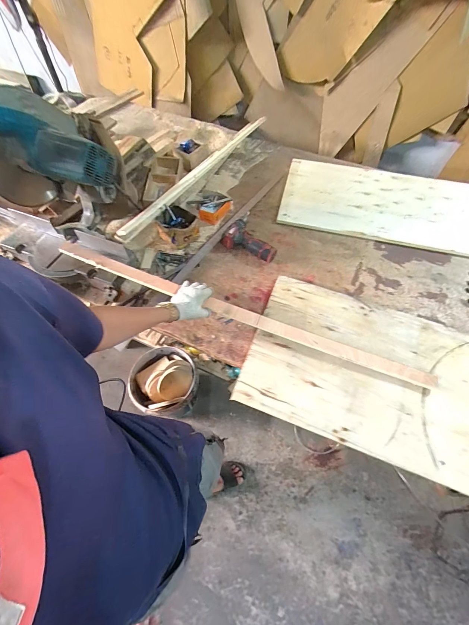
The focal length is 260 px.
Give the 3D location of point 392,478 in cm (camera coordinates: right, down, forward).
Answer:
(71.2, 74.8, 118.3)

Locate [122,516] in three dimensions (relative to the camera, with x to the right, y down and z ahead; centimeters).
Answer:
(-12.3, 22.5, 28.9)

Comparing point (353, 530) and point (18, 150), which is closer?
point (18, 150)

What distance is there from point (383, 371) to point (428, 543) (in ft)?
3.216

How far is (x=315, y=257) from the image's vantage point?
0.883 metres

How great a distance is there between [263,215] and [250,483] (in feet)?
3.770

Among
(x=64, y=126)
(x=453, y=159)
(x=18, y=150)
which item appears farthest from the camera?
(x=453, y=159)

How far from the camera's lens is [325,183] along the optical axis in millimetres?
1002

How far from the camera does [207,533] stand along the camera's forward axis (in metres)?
1.093

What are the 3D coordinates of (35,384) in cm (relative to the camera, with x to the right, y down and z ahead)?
(-15.0, 5.5, 19.8)

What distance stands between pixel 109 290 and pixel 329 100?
4.475 feet

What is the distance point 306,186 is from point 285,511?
53.16 inches

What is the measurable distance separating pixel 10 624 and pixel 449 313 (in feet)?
3.292

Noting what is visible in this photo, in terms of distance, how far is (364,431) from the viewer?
2.028 feet

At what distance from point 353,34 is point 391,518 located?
6.471ft

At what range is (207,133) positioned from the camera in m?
1.240

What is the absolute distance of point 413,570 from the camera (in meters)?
1.039

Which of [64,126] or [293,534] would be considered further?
[293,534]

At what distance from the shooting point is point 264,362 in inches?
27.89

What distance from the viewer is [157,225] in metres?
0.897

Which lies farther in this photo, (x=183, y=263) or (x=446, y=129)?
(x=446, y=129)

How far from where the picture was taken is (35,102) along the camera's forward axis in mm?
646

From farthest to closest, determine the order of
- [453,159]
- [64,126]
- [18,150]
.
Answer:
[453,159], [64,126], [18,150]
